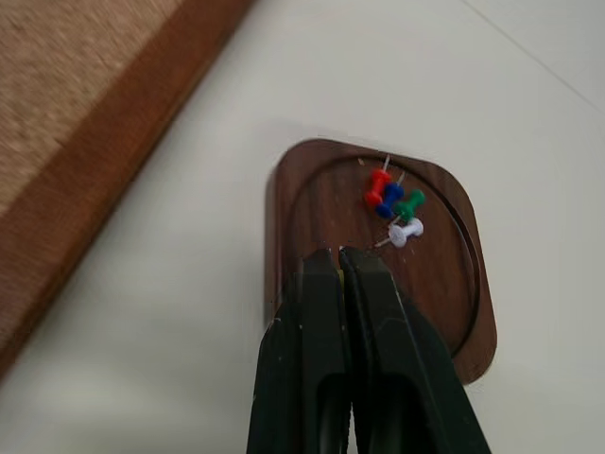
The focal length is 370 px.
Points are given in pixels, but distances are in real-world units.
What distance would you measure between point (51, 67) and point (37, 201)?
0.05 m

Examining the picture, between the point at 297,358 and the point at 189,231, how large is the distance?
77 mm

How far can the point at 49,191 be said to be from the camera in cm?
10.1

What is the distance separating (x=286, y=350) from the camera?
6.3cm

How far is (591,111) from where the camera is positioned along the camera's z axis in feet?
0.94

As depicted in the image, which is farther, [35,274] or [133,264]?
[133,264]

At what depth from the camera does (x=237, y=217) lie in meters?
0.14

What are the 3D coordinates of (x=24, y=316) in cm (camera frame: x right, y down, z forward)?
(-6.8, 2.2, 9.2)

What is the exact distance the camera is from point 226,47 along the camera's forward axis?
0.16 metres

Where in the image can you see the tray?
(444, 284)

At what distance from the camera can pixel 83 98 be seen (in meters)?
0.12

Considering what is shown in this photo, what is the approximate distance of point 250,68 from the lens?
0.16 m

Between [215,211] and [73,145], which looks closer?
[73,145]

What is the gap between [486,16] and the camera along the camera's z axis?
0.27m

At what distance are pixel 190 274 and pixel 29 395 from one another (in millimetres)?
52

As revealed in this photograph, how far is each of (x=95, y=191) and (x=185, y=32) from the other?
7.2cm

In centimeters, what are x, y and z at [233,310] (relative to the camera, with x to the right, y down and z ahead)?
(-2.1, 2.8, 12.4)

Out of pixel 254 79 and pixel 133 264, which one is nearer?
pixel 133 264
